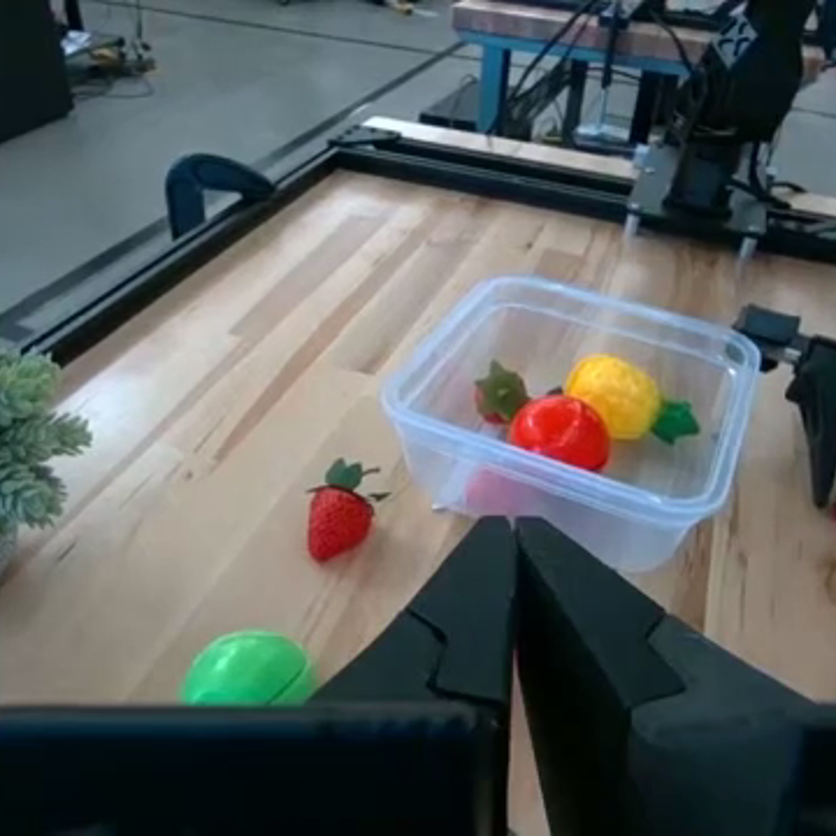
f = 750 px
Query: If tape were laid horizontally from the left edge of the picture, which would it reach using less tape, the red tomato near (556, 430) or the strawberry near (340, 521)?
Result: the strawberry
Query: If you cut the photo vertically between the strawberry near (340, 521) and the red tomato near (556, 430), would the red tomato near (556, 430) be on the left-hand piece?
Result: no
